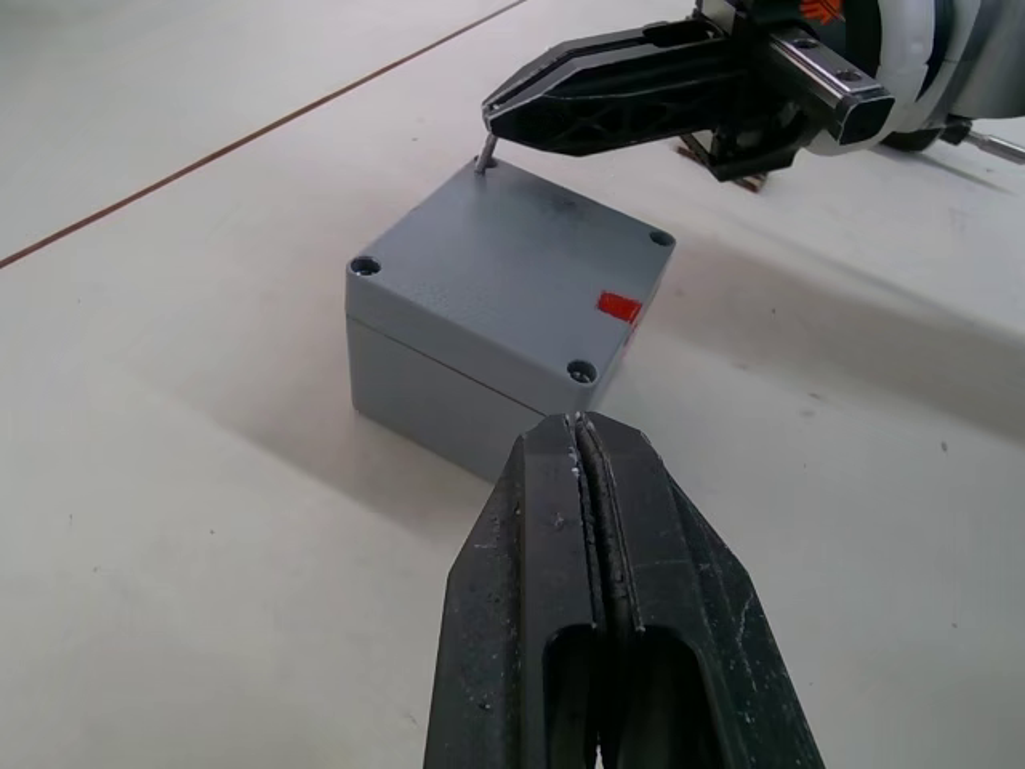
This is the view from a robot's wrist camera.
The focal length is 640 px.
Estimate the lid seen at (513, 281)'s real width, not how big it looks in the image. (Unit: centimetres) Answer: Best guess: 7 cm.
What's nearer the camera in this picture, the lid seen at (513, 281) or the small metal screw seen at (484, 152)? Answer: Going with the lid.
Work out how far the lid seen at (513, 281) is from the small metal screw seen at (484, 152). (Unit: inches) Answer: Roughly 2 in in a straight line.
